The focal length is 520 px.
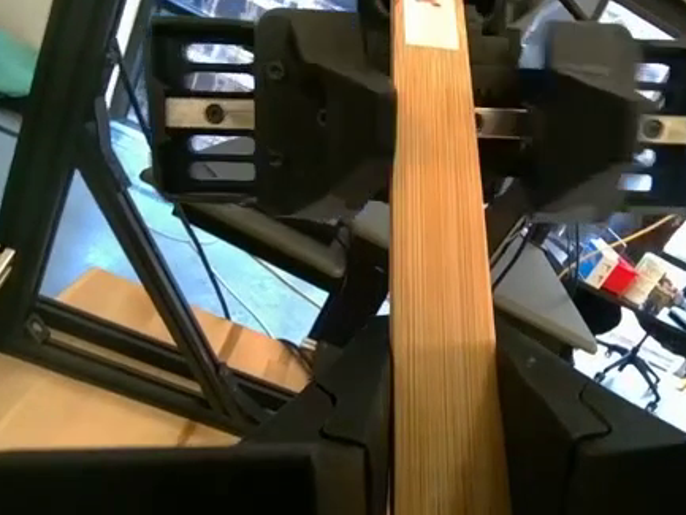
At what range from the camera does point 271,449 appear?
3.6 cm

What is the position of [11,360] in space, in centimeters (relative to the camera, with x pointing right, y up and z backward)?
(-30.5, -9.5, -50.4)

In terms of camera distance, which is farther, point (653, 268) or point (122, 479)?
point (653, 268)

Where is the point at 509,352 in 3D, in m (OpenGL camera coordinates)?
(0.028, -0.016, -0.083)

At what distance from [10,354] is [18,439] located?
0.326 feet

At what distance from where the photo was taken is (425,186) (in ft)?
0.34

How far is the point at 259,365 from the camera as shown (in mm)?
639

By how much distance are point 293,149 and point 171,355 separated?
1.547 ft

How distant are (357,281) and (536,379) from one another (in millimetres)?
768

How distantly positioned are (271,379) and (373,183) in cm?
53.9

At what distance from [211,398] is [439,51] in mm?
467

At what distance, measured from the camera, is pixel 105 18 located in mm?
388

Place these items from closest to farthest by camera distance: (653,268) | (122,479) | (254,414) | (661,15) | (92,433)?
(122,479) < (92,433) < (254,414) < (653,268) < (661,15)

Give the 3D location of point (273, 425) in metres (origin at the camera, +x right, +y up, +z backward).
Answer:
(-0.008, -0.020, -0.064)

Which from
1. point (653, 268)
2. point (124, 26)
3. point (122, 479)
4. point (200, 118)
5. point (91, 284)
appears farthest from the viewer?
point (653, 268)

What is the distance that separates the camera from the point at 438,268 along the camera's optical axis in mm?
94

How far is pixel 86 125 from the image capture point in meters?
0.42

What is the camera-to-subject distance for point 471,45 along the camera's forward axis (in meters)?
0.16

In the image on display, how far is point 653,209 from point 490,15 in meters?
0.09

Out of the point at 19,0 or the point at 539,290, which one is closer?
the point at 539,290

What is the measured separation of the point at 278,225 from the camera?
2.841 ft

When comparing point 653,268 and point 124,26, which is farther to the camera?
point 653,268

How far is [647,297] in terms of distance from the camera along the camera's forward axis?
7.306 ft
